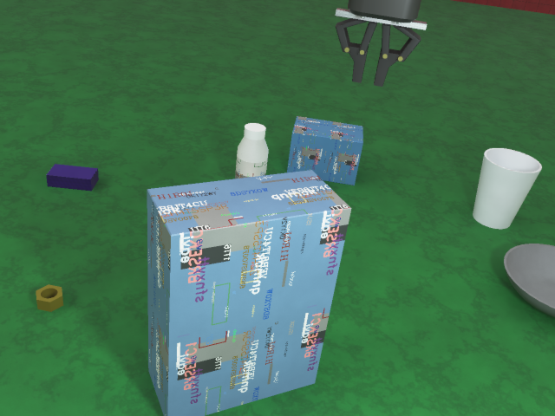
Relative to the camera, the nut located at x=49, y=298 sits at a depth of 59 cm.
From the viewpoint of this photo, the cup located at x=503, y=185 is 80 cm away.
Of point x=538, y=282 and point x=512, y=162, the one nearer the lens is point x=538, y=282.
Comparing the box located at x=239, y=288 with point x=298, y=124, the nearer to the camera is the box located at x=239, y=288.
